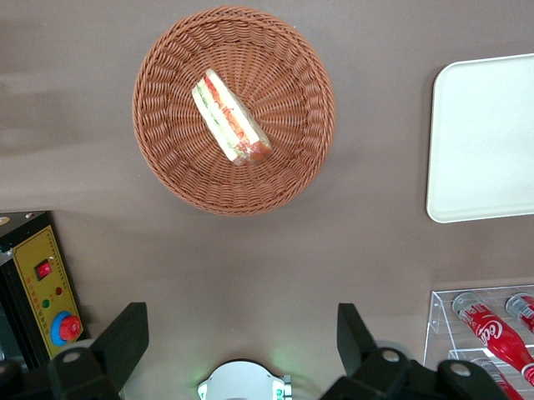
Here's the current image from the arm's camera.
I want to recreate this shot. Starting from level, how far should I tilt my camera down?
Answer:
71°.
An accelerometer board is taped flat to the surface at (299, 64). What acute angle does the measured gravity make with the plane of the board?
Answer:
25°.
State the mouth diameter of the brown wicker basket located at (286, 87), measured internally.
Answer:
27.1 centimetres.
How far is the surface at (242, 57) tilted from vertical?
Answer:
83°.
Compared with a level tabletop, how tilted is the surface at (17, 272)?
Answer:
83°.
